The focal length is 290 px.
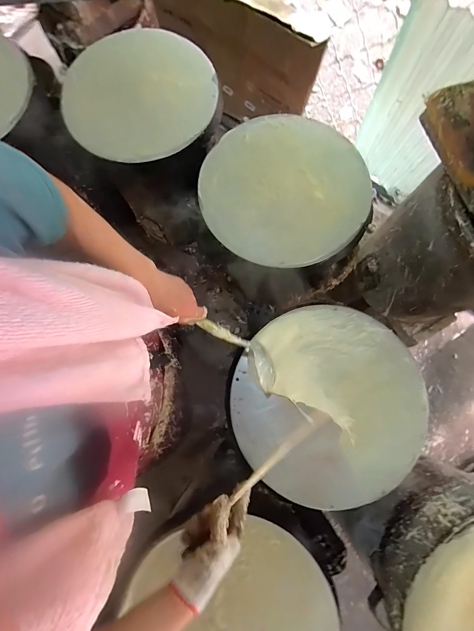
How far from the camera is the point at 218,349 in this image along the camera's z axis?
4.744 ft

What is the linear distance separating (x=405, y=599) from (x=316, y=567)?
14.8 cm

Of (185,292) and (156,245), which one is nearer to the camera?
(185,292)

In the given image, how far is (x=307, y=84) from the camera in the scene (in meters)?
1.341

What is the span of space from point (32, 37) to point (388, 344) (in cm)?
263.2

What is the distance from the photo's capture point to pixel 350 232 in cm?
63.9

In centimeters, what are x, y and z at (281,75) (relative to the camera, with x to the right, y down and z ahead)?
(21.1, -114.7, 139.2)

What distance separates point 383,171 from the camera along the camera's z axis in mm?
1385

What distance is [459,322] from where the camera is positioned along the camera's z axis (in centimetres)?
145.4

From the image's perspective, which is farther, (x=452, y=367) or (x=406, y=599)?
(x=452, y=367)

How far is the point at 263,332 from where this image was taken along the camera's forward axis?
60.1 centimetres

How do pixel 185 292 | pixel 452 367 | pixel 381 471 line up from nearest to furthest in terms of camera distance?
1. pixel 185 292
2. pixel 381 471
3. pixel 452 367

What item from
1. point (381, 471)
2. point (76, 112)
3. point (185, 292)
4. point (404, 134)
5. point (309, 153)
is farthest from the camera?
point (404, 134)

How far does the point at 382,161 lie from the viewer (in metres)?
1.326

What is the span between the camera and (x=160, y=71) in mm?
751

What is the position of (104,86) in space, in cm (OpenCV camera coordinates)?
(-36.1, -62.1, 79.1)

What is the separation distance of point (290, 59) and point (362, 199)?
3.486 ft

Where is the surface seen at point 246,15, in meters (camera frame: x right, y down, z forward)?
(0.042, -1.294, 1.255)

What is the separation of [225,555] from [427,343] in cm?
135.3

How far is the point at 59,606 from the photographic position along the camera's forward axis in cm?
16.6

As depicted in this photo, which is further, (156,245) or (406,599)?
(156,245)

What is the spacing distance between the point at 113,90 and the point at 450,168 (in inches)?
33.68

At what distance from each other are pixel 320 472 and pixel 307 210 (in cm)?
54.8
